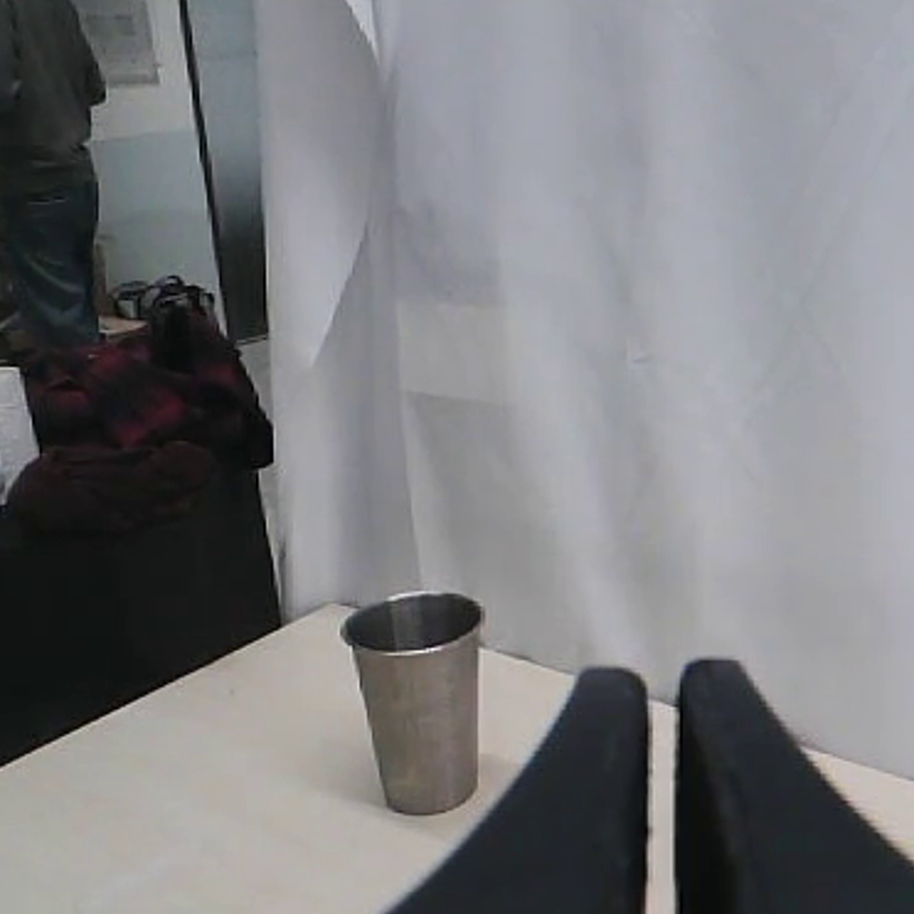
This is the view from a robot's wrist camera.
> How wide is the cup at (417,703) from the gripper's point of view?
7.1 centimeters
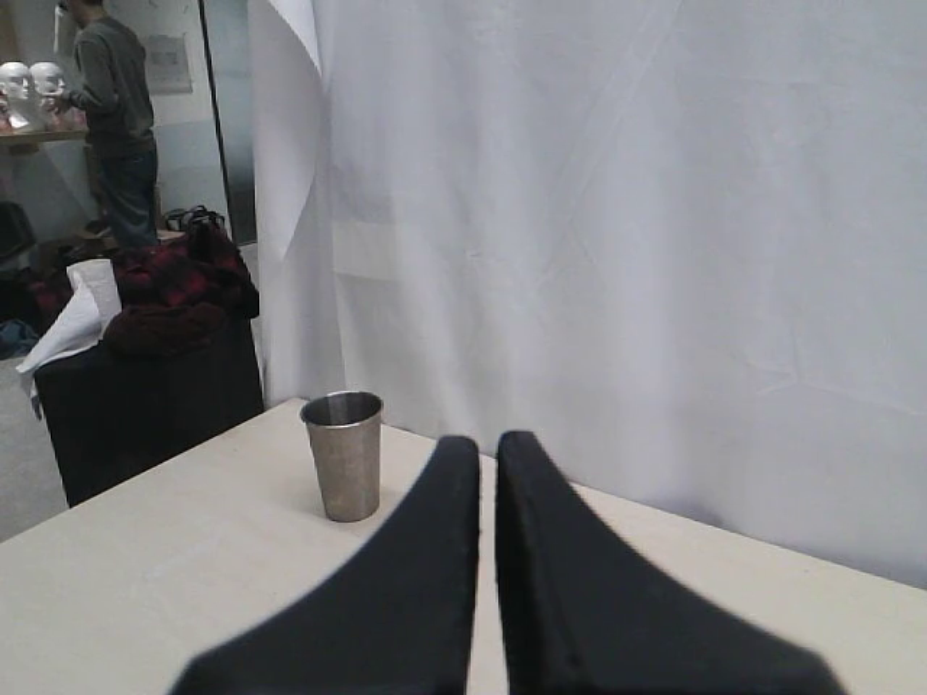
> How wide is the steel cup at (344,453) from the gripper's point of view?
7.3 centimeters
